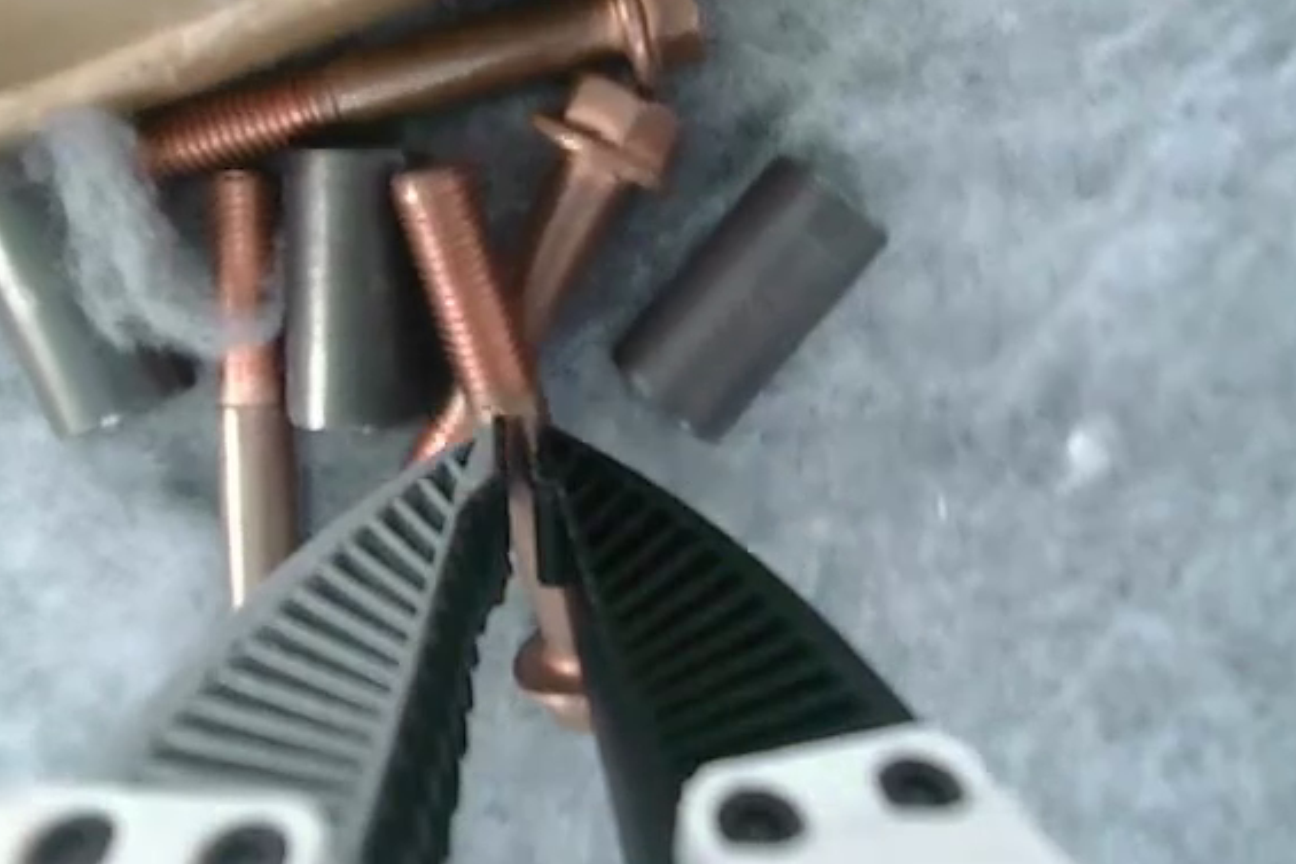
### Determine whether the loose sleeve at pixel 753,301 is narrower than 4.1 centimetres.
yep

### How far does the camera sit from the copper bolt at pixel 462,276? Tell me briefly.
Maybe 13.3 centimetres.

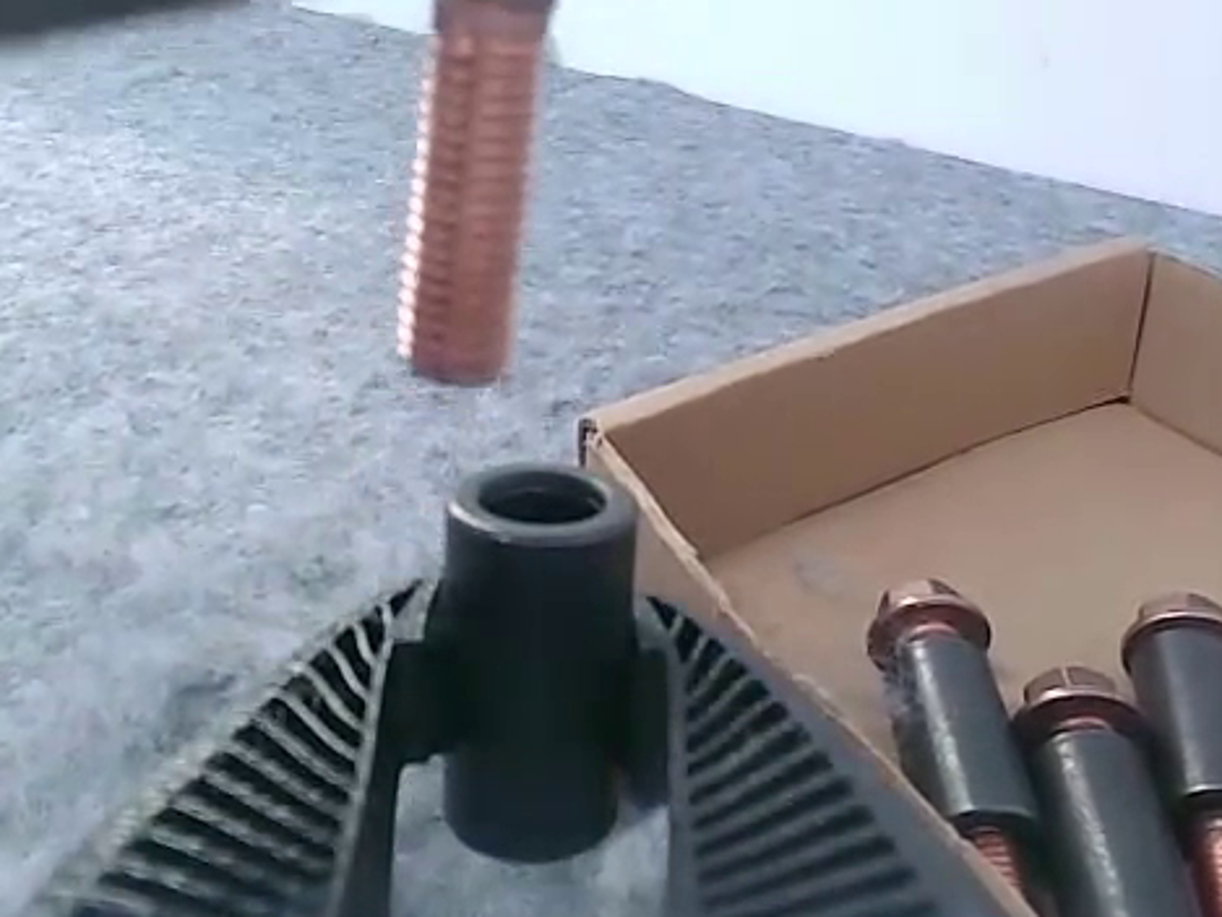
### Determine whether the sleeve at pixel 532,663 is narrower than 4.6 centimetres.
yep

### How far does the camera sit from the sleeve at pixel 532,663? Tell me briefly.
Maybe 11.7 centimetres.

